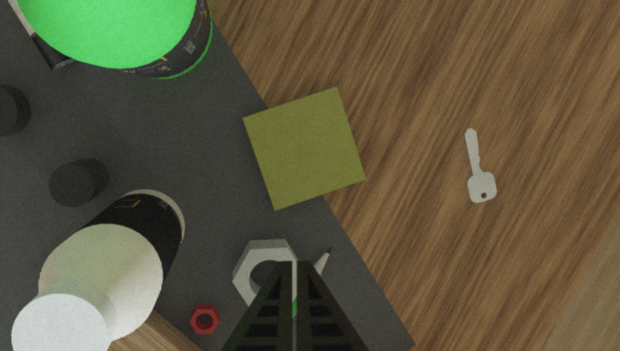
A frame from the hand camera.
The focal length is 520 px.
<question>Question for the scene: gripper goes 4 inches ahead in its facing direction — is the spot at (195, 196) still beyond it?</question>
<answer>yes</answer>
<question>Before approaching the nut at (205, 327), how far must I move horizontally and vertically to be lined up (inches)?</question>
<answer>left 2.2 inches and down 4.6 inches</answer>
<question>Lateral offset, tool tip to the nut at (256, 256) (inches)?</question>
<answer>left 0.9 inches</answer>
<question>Would the gripper still be short of the bottle at (103, 276) after advancing 1.6 inches in the direction it points?</question>
<answer>yes</answer>
